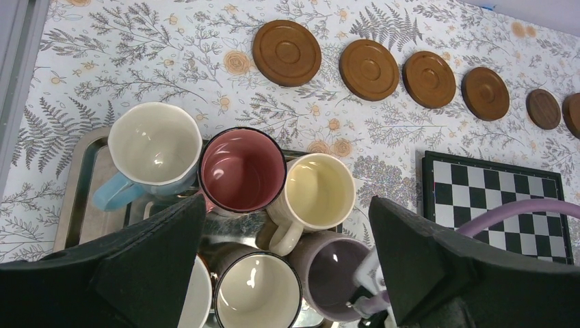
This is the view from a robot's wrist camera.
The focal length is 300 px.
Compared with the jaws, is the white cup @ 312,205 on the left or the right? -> Right.
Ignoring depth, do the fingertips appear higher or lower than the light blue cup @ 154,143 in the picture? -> The fingertips are lower in the picture.
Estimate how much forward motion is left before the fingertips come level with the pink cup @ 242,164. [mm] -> 179 millimetres along the approach axis.
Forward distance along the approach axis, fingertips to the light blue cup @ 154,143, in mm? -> Around 161 millimetres to go.
